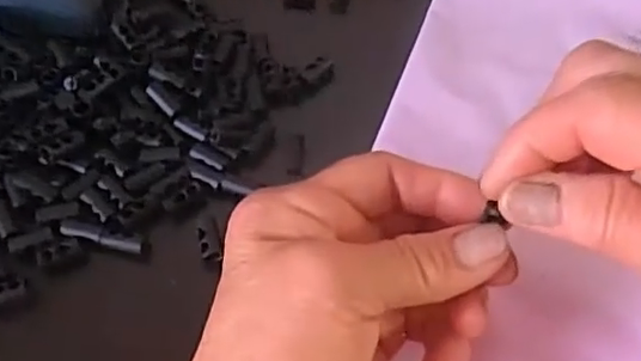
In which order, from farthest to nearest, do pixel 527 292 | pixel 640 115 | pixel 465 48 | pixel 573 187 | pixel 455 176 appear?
pixel 465 48 > pixel 527 292 > pixel 455 176 > pixel 573 187 > pixel 640 115

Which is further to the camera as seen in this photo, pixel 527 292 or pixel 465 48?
pixel 465 48

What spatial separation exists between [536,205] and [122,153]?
184mm

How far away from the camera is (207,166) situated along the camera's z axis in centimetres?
30.9

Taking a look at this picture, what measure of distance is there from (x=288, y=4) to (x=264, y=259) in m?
0.197

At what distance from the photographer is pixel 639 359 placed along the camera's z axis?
0.263m

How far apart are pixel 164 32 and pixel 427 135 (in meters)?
0.140

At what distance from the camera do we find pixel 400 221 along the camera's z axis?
0.833 ft

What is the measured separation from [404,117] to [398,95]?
0.042 ft

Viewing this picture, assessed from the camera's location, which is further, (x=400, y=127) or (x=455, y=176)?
(x=400, y=127)

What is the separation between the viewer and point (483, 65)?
0.345 metres

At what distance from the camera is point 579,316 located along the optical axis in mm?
270

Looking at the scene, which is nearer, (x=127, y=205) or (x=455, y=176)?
(x=455, y=176)

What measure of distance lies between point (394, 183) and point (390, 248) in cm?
3.2

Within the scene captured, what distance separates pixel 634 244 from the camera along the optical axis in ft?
0.627

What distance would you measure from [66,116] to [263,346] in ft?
0.552

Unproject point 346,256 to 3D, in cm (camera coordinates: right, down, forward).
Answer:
(0.8, 2.3, 20.7)

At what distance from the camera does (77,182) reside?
30.6cm

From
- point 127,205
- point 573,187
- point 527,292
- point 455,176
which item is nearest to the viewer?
point 573,187

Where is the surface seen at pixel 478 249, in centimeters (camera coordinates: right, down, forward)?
(5.0, 2.2, 22.1)

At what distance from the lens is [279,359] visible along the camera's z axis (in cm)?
19.7

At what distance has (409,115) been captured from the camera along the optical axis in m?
0.331

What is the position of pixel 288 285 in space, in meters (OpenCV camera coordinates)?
(-0.009, 0.031, 0.203)
